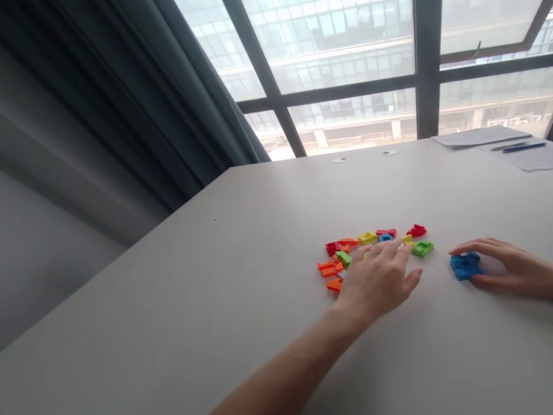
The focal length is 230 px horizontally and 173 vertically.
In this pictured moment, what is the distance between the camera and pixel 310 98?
4.143 feet

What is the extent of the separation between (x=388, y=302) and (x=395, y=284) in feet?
0.093

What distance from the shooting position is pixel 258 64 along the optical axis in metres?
1.213

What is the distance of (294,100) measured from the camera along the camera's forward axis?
1.246 meters

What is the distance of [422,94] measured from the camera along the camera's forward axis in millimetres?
1041

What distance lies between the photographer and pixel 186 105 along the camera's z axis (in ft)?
4.152

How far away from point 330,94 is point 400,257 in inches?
50.34

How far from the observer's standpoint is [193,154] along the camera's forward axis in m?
1.422

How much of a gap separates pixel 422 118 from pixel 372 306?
1.374m

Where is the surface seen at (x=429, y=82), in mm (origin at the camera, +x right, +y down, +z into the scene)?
(726, -835, 983)

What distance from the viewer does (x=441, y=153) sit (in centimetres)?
65.2

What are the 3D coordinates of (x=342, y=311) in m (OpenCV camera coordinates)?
(0.066, 0.145, 0.228)

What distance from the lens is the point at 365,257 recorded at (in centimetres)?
29.3

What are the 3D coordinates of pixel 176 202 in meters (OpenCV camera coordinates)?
(-0.523, -0.035, 1.625)

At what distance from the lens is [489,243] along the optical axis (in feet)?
0.758

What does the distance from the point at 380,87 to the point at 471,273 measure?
1.355 metres
